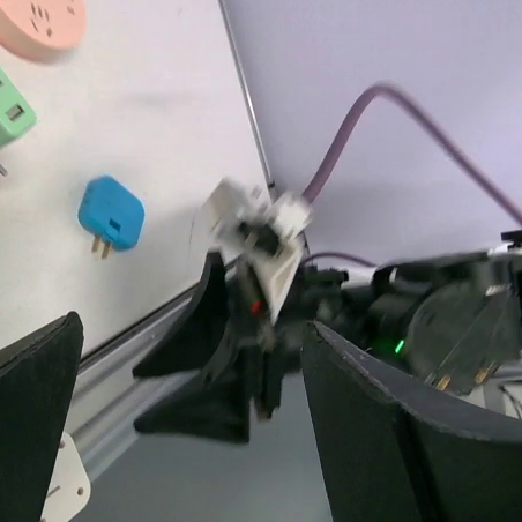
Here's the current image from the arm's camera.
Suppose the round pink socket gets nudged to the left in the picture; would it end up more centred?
no
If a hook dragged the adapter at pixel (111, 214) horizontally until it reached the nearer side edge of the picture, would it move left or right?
left
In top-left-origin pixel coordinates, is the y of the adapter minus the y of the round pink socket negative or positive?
positive
